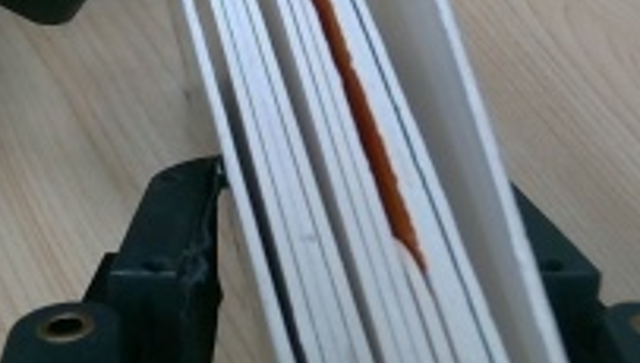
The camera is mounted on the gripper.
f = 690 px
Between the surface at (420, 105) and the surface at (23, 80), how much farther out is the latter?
15.3 centimetres
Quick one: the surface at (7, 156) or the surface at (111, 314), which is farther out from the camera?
The surface at (7, 156)
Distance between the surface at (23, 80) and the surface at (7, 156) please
3.5 centimetres
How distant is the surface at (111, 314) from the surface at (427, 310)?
3.2 centimetres
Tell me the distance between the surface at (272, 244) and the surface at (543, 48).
19.9 centimetres
